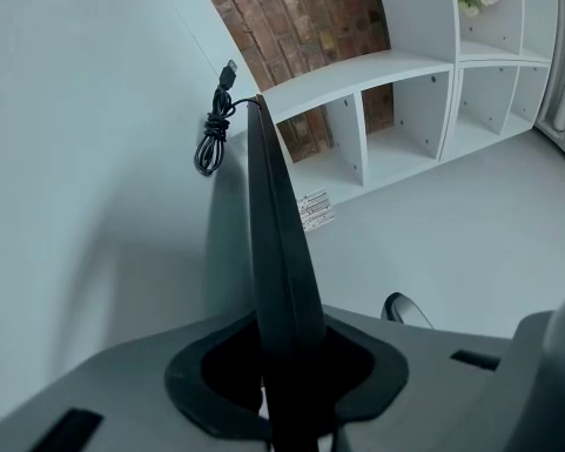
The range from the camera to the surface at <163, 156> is 13 cm.
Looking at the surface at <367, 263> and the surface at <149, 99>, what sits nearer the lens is the surface at <149, 99>.
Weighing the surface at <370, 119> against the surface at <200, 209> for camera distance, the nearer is the surface at <200, 209>.
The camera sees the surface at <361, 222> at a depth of 79 cm.
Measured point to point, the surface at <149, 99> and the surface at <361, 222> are 84 cm apart.
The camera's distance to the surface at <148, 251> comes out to 10 cm.
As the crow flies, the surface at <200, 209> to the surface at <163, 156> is 6 cm.
